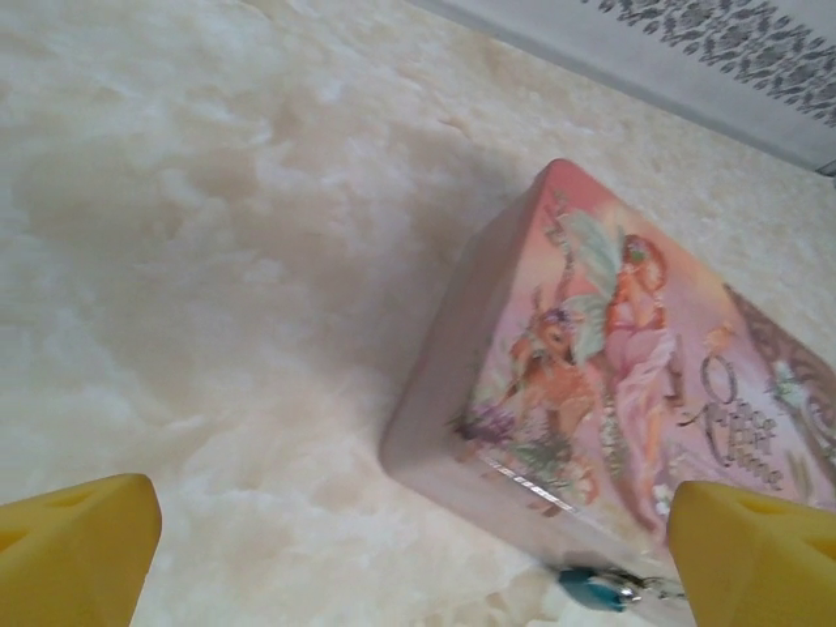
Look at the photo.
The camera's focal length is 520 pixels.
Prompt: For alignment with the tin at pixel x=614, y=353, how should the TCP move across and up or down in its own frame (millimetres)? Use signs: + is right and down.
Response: 94, 48

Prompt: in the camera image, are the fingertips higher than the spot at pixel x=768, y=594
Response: Yes.

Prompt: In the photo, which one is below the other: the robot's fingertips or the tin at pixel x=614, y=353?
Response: The robot's fingertips.

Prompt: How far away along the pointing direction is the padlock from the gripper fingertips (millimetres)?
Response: 94

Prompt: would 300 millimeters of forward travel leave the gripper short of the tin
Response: No.

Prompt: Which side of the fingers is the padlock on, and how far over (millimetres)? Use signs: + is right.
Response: 87

